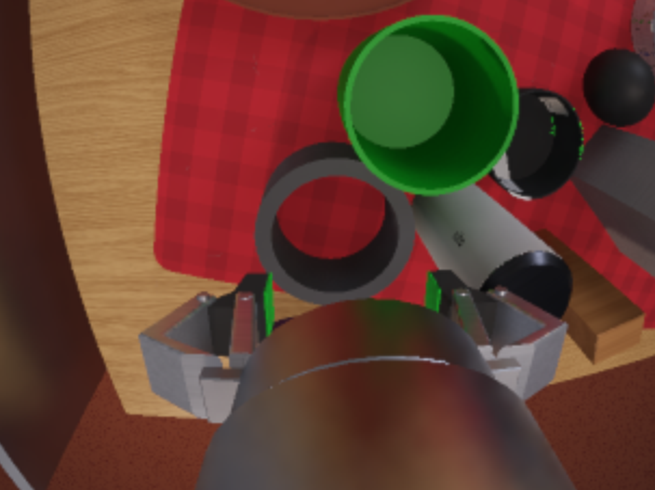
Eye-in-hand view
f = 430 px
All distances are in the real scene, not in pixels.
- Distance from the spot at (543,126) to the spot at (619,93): 6.4 cm
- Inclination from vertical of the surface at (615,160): 0 degrees
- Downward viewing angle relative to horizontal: 65 degrees
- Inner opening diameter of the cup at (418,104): 8.0 cm
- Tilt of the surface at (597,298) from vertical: 0 degrees
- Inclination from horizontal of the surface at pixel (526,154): 0 degrees
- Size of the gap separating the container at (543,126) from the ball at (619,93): 1.8 cm
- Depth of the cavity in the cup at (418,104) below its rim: 8.2 cm
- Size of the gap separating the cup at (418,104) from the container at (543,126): 1.5 cm
